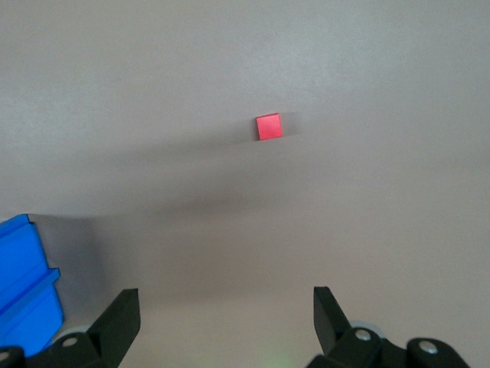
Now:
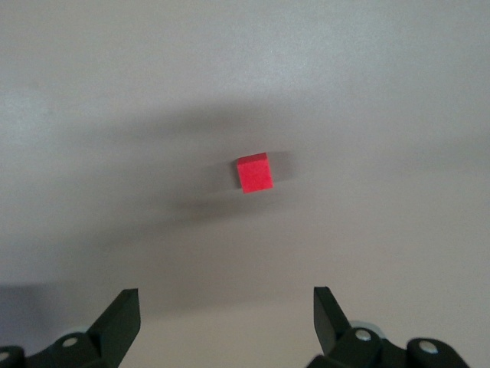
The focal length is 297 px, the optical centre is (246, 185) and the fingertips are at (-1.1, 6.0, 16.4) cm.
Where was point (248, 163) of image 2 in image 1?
[264, 118]
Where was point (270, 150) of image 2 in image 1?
[281, 111]
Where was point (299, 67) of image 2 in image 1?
[304, 49]
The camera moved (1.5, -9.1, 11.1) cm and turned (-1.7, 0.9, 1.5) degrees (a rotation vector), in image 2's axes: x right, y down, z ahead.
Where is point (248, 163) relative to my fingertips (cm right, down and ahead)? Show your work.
Match in image 1: (264, 118)
Lens distortion: small
With the camera's turn undone = (264, 118) rotated by (1.7, -0.9, -1.5) degrees = (258, 108)
Parallax in y = 108 - 163 = -55 px
Pixels from centre = 108 - 185 = -77 px
Depth = (focal length * move down - pixels from centre * move ahead) / parallax = (297 * (-9.1) - (-77) * 11.1) / (-55) = (-2702.7 - (-854.7)) / (-55) = -1848 / (-55) = 33.6 cm
Right of the camera = (x - centre x) * depth / focal length = (248 - 246) * 33.6 / 297 = 0.2 cm
Down from the camera = (y - centre y) * depth / focal length = (163 - 185) * 33.6 / 297 = -2.5 cm
Offset = (right, down, depth) - fingertips = (0.2, -2.5, 33.6) - (-1.1, 6.0, 16.4) = (1.3, -8.5, 17.2) cm
Would the fingertips close on that exact spot? no
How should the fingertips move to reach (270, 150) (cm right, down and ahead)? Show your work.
Match in image 1: (281, 111)
Lens distortion: small
With the camera's turn undone = (281, 111) rotated by (1.7, -0.9, -1.5) degrees = (274, 101)
Parallax in y = 101 - 150 = -49 px
Pixels from centre = 101 - 185 = -84 px
Depth = (focal length * move down - pixels from centre * move ahead) / parallax = (297 * (-9.1) - (-84) * 11.1) / (-49) = (-2702.7 - (-932.4)) / (-49) = -1770.3 / (-49) = 36.1 cm
Right of the camera = (x - centre x) * depth / focal length = (270 - 246) * 36.1 / 297 = 2.9 cm
Down from the camera = (y - centre y) * depth / focal length = (150 - 185) * 36.1 / 297 = -4.3 cm
Offset = (right, down, depth) - fingertips = (2.9, -4.3, 36.1) - (-1.1, 6.0, 16.4) = (4.0, -10.3, 19.7) cm
Would the fingertips close on that exact spot? no
